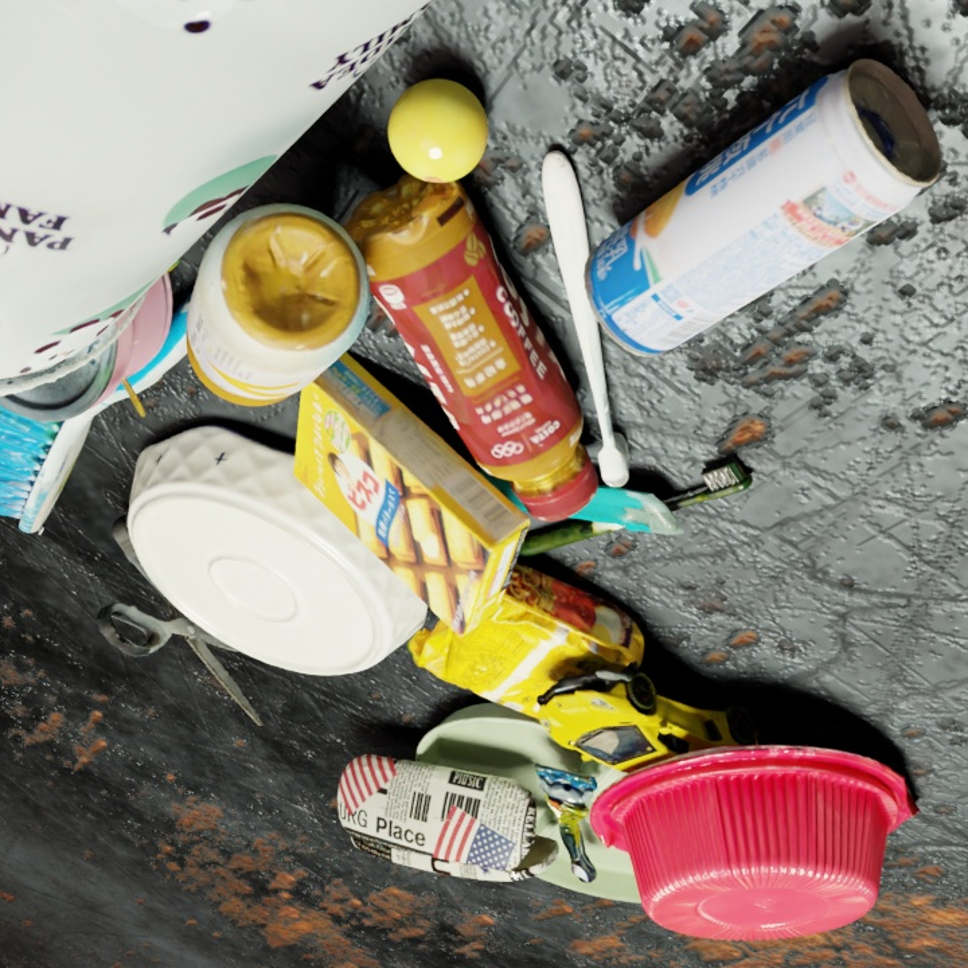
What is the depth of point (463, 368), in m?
0.54
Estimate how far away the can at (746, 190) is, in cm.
46.3
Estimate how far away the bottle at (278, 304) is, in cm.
56.1
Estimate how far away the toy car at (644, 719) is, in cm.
72.0
